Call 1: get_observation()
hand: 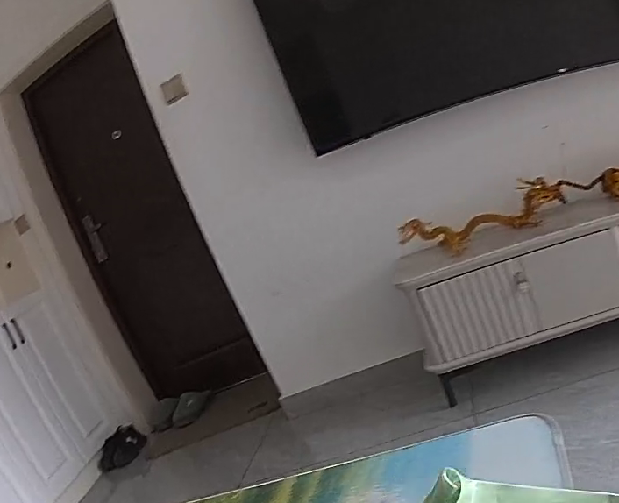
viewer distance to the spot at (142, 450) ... 8.1 feet
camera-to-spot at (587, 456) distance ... 3.3 feet
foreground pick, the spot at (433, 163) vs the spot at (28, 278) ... the spot at (433, 163)
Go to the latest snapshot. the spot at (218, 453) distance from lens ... 6.5 feet
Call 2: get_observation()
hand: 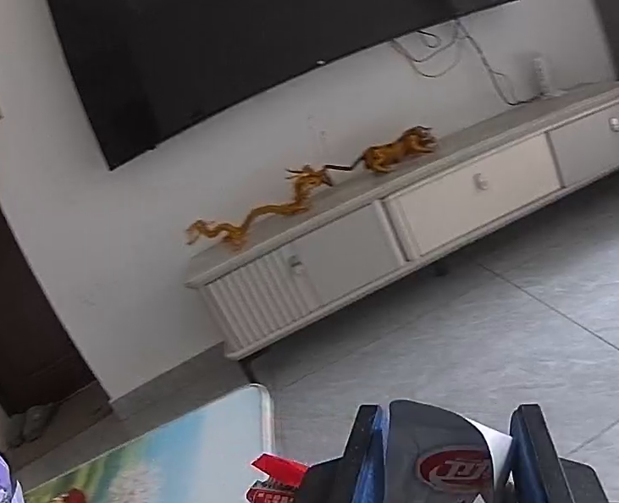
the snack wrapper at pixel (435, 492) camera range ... 0.3 feet
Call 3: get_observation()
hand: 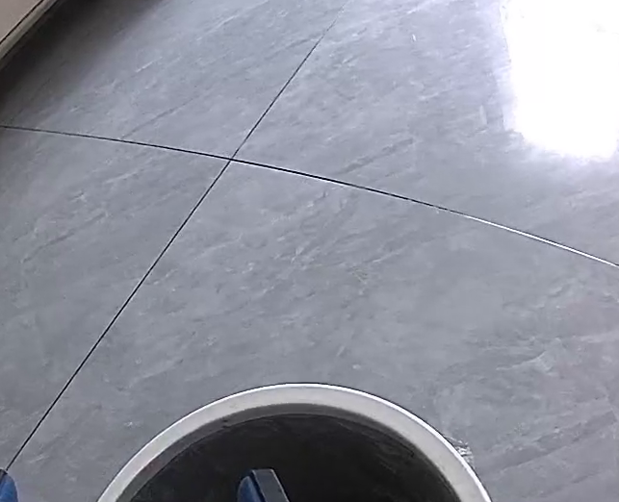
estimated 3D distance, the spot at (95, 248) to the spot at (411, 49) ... 2.0 feet
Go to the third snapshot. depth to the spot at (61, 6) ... 5.4 feet
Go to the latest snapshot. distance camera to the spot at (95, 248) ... 3.0 feet
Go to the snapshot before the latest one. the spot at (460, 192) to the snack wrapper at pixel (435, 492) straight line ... 5.2 feet
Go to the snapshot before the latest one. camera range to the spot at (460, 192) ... 5.3 feet
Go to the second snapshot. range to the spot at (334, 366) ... 5.1 feet
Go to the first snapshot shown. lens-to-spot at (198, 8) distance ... 5.7 feet
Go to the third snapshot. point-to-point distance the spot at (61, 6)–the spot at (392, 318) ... 5.1 feet
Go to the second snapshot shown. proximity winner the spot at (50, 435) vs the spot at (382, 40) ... the spot at (382, 40)
